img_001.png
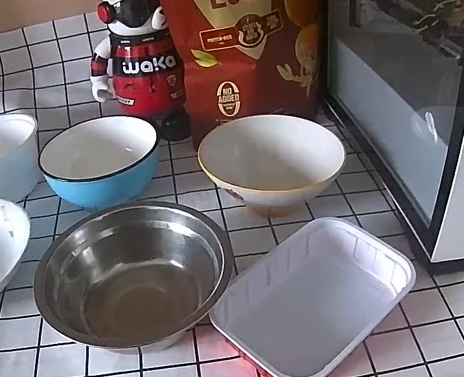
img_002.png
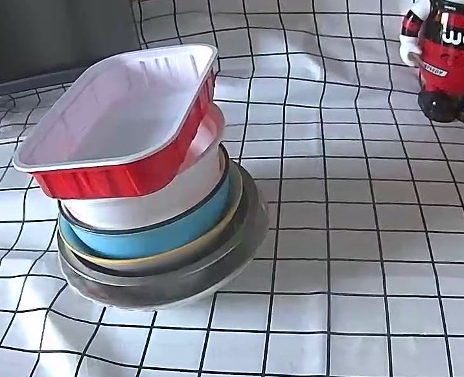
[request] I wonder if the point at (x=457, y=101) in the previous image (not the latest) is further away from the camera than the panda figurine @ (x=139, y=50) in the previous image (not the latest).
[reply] no
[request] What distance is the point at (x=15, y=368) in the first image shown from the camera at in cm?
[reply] 38.0
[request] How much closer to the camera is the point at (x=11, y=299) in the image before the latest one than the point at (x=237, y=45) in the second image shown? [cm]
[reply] 20.0
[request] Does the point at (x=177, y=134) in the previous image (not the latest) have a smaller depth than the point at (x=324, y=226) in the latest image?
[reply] no
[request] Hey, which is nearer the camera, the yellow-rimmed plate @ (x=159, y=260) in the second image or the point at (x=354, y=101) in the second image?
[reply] yellow-rimmed plate @ (x=159, y=260) in the second image
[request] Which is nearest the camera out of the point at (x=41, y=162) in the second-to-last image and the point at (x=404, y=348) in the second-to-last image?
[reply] point at (x=404, y=348) in the second-to-last image
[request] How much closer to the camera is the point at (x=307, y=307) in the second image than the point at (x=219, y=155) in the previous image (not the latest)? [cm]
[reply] 14.8
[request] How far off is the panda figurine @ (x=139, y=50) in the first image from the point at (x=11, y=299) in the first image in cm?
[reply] 33.7
